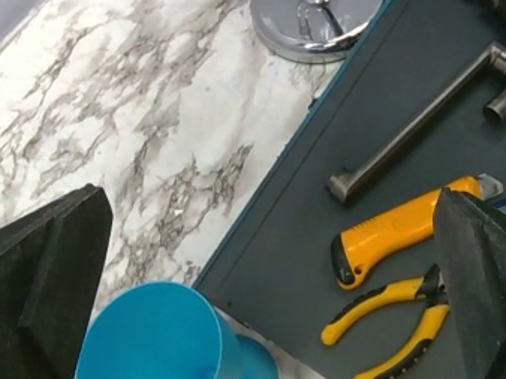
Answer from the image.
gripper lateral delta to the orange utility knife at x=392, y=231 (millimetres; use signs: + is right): +78
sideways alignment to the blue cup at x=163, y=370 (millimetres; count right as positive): -81
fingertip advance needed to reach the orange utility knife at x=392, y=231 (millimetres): 139
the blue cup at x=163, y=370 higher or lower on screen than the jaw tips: lower
